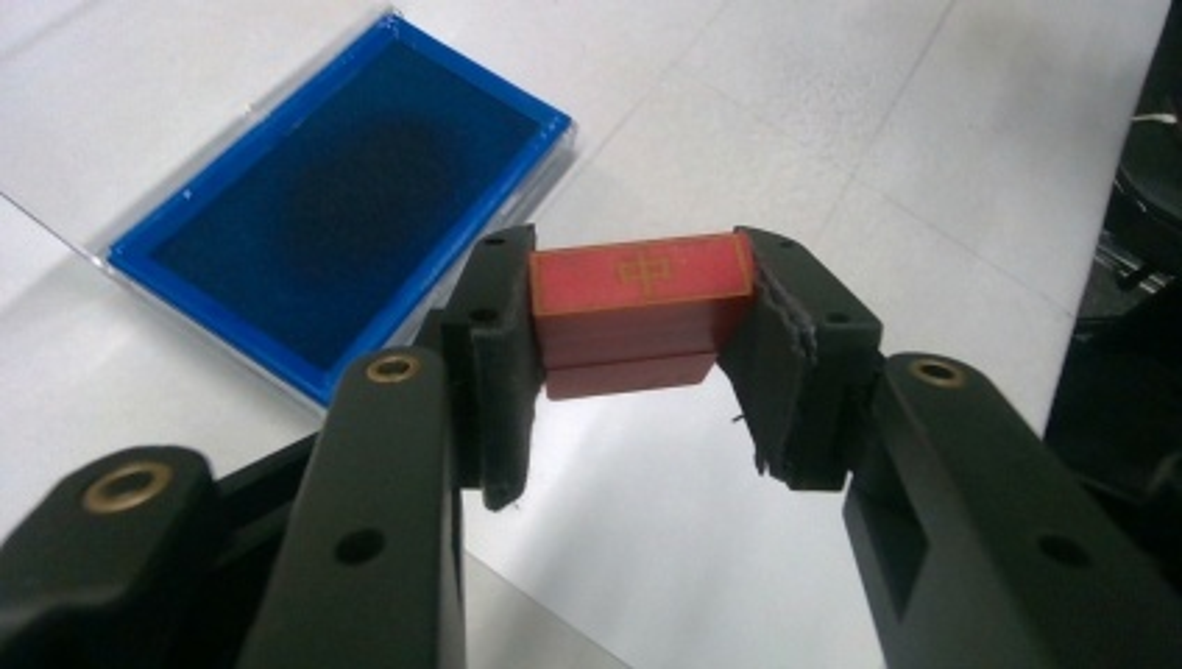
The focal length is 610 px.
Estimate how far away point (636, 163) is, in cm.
24.0
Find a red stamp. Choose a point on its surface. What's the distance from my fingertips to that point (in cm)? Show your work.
Where the fingertips would meet: at (617, 308), depth ≈ 10.8 cm
Red stamp: at (639, 308), depth ≈ 7.8 cm
Ahead = object depth - fingertip depth = 7.8 - 10.8 = -3.0 cm
Right of the fingertips ≈ 0.2 cm
Down from the fingertips ≈ 0.1 cm
Straight-line distance = sqrt(ahead^2 + right^2 + down^2) = sqrt((-3.0)^2 + 0.2^2 + 0.1^2) = 3.0 cm
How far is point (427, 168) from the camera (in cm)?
20.6
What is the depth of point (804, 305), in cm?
7.4
